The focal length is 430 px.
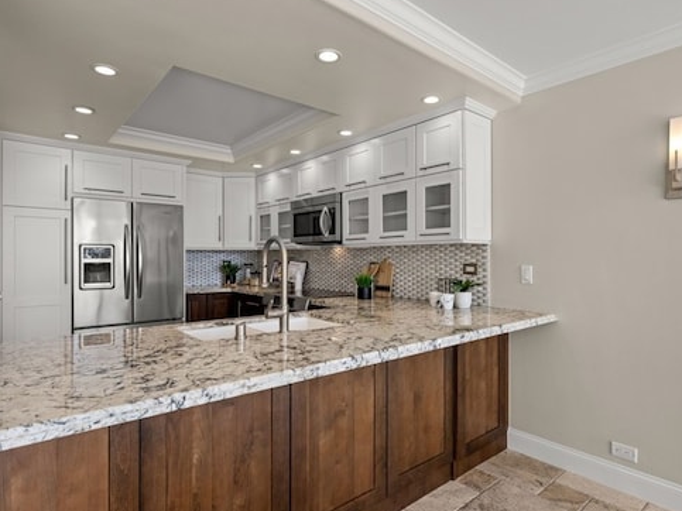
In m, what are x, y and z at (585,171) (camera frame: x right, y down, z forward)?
(1.49, -0.51, 2.56)

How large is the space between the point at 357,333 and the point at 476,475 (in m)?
1.32

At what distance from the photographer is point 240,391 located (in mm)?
1352

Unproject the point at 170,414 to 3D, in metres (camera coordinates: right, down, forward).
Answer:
(-0.55, 0.51, 1.42)

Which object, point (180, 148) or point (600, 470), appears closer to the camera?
point (600, 470)

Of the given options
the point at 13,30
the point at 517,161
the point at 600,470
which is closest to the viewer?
the point at 13,30

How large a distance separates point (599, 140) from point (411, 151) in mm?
1236

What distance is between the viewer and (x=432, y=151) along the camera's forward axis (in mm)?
3051

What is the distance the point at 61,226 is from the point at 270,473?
3.39 metres

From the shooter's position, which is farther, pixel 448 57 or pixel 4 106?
pixel 4 106

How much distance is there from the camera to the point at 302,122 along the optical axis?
3.53 m

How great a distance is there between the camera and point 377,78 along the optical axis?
248 centimetres

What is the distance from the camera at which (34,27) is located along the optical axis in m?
1.97

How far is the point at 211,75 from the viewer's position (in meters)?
2.47

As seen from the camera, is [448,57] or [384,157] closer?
[448,57]

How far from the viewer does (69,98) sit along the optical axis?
2.84 metres

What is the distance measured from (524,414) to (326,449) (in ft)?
5.63

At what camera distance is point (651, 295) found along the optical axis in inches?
89.9

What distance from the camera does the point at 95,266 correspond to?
4067 millimetres

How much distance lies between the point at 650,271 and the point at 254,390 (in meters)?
2.19

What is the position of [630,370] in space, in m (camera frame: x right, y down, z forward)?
(1.65, 0.65, 2.38)

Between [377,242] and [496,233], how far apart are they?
0.94 meters

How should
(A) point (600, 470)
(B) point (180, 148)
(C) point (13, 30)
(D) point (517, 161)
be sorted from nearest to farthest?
(C) point (13, 30), (A) point (600, 470), (D) point (517, 161), (B) point (180, 148)
